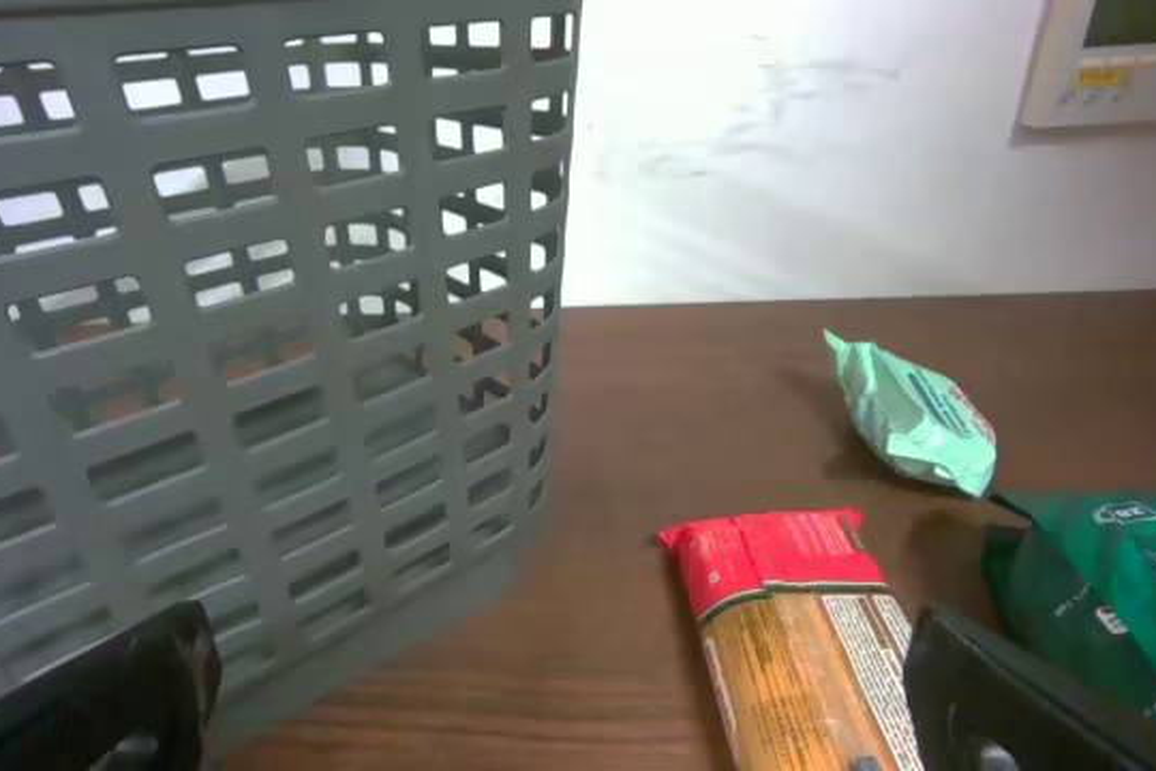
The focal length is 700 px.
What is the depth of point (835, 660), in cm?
24.4
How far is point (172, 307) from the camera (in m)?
0.162
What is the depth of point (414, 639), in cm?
30.1
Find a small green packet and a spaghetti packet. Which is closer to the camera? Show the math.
Small green packet: pixel (913, 412), depth ≈ 36.9 cm
Spaghetti packet: pixel (814, 630), depth ≈ 25.7 cm
Comparison: 25.7 < 36.9
Closer to the camera: spaghetti packet
